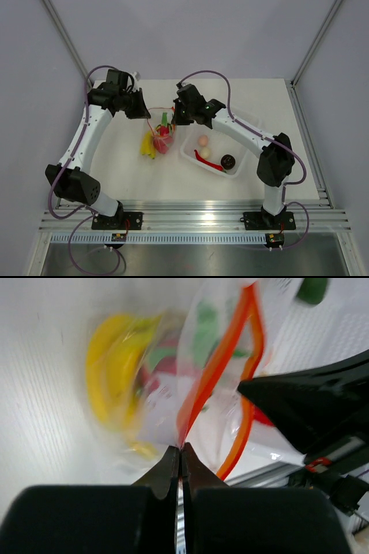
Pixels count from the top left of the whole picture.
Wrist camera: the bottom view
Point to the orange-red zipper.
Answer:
(218, 369)

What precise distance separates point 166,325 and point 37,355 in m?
0.176

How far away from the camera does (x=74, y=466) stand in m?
0.342

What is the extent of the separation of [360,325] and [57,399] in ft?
1.759

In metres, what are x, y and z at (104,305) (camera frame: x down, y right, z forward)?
(-0.148, -0.105, 0.291)

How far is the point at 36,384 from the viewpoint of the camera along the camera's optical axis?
0.287 m

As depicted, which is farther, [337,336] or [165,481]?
[337,336]

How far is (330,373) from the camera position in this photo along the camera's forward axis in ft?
0.545

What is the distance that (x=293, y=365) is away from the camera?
0.453 metres

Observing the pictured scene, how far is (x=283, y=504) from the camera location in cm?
3.3

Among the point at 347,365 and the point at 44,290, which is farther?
the point at 44,290

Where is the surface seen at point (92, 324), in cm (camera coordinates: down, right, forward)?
(-12.3, -12.1, 29.2)

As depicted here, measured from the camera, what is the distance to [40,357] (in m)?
0.280

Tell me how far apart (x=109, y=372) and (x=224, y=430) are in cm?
23.6

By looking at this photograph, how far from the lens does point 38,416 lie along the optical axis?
0.300 metres

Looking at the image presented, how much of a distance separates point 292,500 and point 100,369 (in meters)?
0.302

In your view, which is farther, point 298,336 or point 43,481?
point 298,336

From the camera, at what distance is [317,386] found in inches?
6.21
